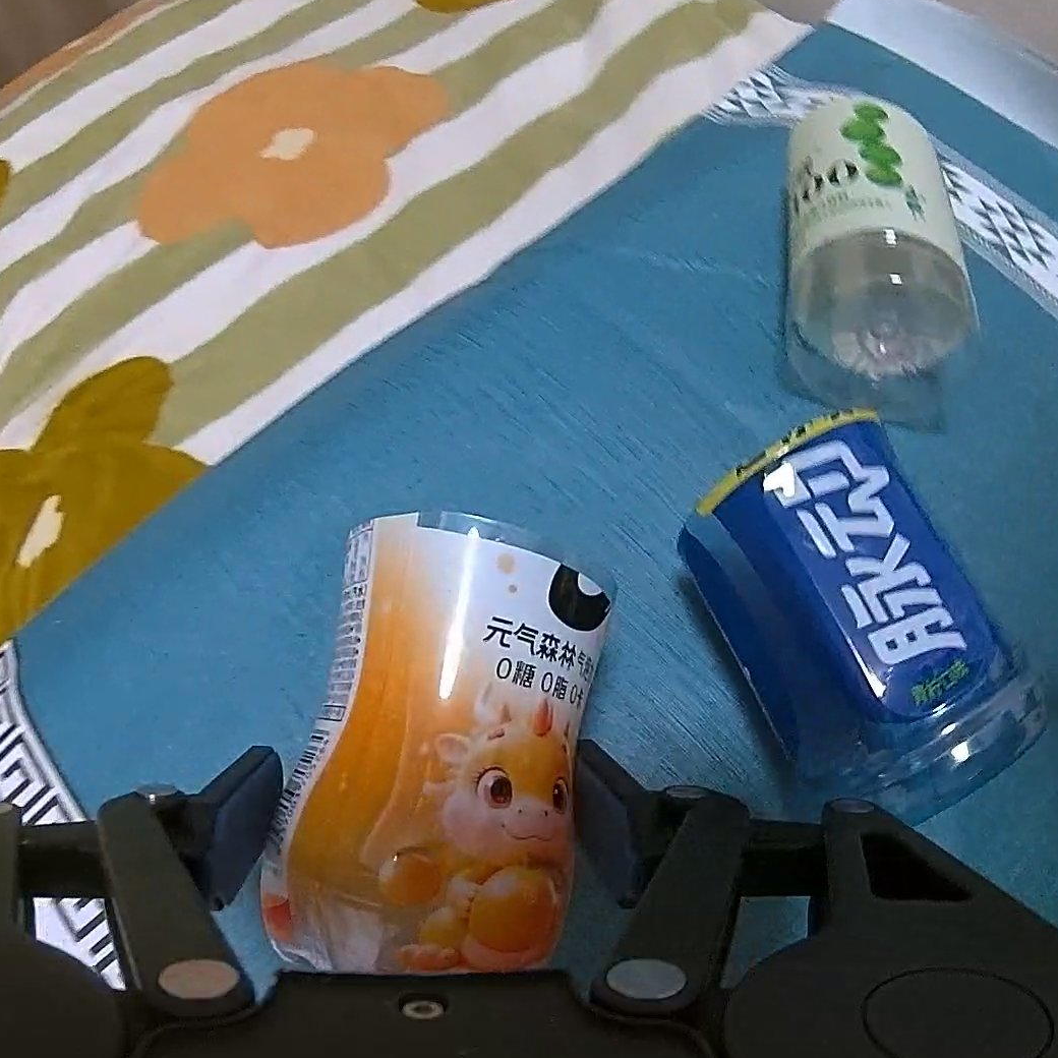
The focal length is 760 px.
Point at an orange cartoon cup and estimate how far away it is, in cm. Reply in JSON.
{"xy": [424, 825], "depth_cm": 12.1}
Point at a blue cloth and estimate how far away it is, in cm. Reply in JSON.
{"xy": [588, 389], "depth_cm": 23.1}
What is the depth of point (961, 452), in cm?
20.2
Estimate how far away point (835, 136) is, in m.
0.191
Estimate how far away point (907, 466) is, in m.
0.204
